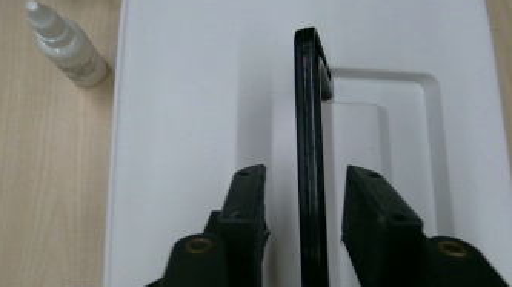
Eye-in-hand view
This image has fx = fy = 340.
1. Check whether the width of the small white squeeze bottle is under 6 cm.
a. No b. Yes
b
2. distance from camera to the small white squeeze bottle?
a. 22.5 cm b. 12.0 cm
a
